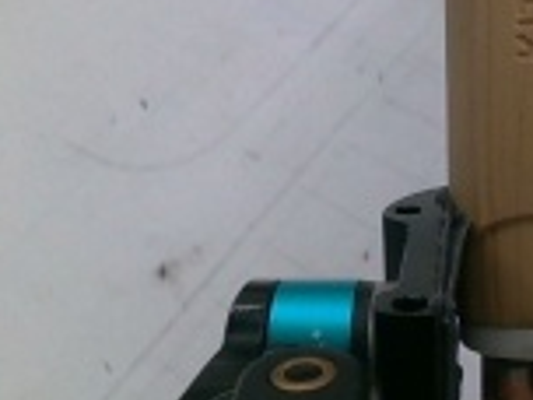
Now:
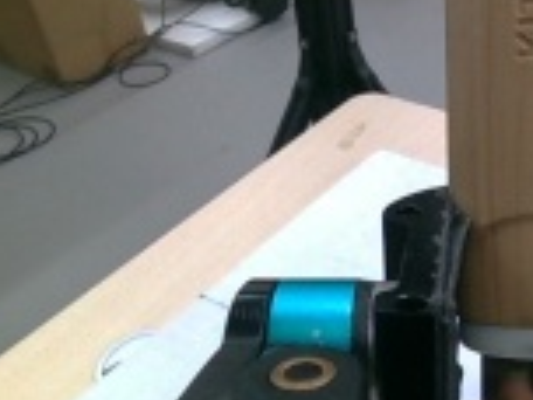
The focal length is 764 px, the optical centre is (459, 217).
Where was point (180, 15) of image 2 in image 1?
out of view
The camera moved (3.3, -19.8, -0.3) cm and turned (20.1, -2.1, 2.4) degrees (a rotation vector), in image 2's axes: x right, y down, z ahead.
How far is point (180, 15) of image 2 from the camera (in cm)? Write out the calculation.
Same point in image 1: out of view, so can't triangulate
Depth ≈ 227.4 cm
